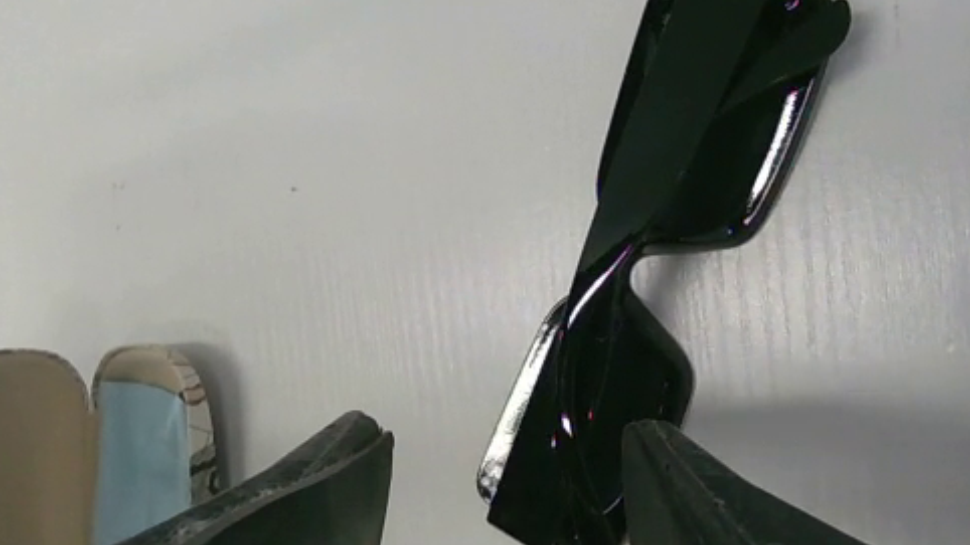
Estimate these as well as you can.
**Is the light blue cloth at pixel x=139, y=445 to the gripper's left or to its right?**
left

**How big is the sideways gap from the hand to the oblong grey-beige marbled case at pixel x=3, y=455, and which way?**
0.168 meters left

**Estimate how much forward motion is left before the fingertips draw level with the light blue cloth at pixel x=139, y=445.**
0.060 meters

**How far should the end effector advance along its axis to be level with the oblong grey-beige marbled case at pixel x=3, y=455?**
0.051 meters

